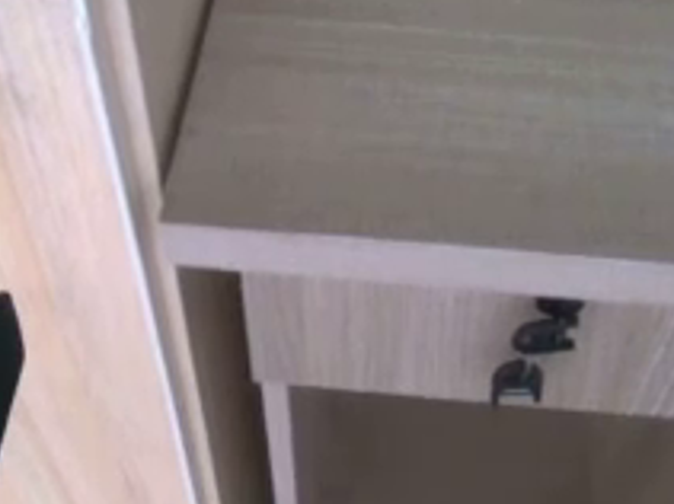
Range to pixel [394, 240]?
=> Roughly 43.2 centimeters from the viewpoint.
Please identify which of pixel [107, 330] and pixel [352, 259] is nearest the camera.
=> The nearer one is pixel [352, 259].
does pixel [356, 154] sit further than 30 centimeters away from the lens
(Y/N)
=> Y
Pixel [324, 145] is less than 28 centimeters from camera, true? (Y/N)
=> N
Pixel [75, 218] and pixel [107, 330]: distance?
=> Close to 8.4 centimeters.
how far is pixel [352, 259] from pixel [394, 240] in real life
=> About 2.0 centimeters apart.
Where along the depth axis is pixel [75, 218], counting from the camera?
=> Its depth is about 45.3 centimeters.
